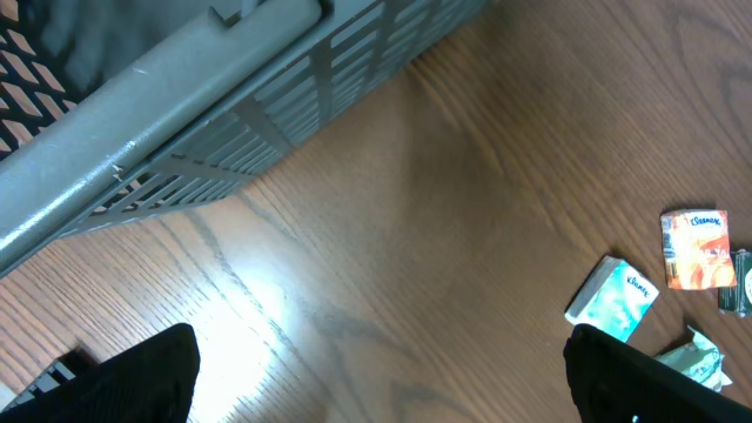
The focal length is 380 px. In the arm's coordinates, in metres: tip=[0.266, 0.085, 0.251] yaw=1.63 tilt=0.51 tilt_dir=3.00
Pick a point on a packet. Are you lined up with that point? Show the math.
Packet: at (696, 358)
Spot straight below the gripper: (346, 260)
Offset right in the image ≈ 0.329 m
Offset up in the image ≈ -0.090 m
Image right, in the arm's axes = (cos(yaw), sin(yaw)) = (cos(1.63), sin(1.63)) = (-0.059, 0.998)
Image up, in the arm's axes = (-sin(yaw), cos(yaw)) = (-0.998, -0.059)
Move = offset right × image right + offset up × image up = 0.329 × (-0.059, 0.998) + (-0.090) × (-0.998, -0.059) = (0.070, 0.334) m
Goal = tip + move = (0.266, 0.085) + (0.070, 0.334) = (0.336, 0.419) m
Length of the move = √(0.070² + 0.334²) = 0.341 m
Lined up (within 0.02 m)? 0.341 ≥ 0.02, so no
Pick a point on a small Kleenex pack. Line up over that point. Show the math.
Small Kleenex pack: at (615, 299)
Spot straight below the gripper: (346, 260)
Offset right in the image ≈ 0.245 m
Offset up in the image ≈ -0.033 m
Image right, in the arm's axes = (cos(yaw), sin(yaw)) = (cos(1.63), sin(1.63)) = (-0.059, 0.998)
Image up, in the arm's axes = (-sin(yaw), cos(yaw)) = (-0.998, -0.059)
Move = offset right × image right + offset up × image up = 0.245 × (-0.059, 0.998) + (-0.033) × (-0.998, -0.059) = (0.018, 0.246) m
Goal = tip + move = (0.266, 0.085) + (0.018, 0.246) = (0.284, 0.331) m
Length of the move = √(0.018² + 0.246²) = 0.247 m
Lined up before the move (within 0.02 m)? 0.247 ≥ 0.02, so no
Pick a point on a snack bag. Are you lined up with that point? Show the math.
Snack bag: at (696, 228)
Spot straight below the gripper: (346, 260)
Offset right in the image ≈ 0.325 m
Offset up in the image ≈ 0.033 m
Image right, in the arm's axes = (cos(yaw), sin(yaw)) = (cos(1.63), sin(1.63)) = (-0.059, 0.998)
Image up, in the arm's axes = (-sin(yaw), cos(yaw)) = (-0.998, -0.059)
Move = offset right × image right + offset up × image up = 0.325 × (-0.059, 0.998) + 0.033 × (-0.998, -0.059) = (-0.052, 0.322) m
Goal = tip + move = (0.266, 0.085) + (-0.052, 0.322) = (0.214, 0.407) m
Length of the move = √((-0.052)² + 0.322²) = 0.326 m
Lined up (within 0.02 m)? 0.326 ≥ 0.02, so no
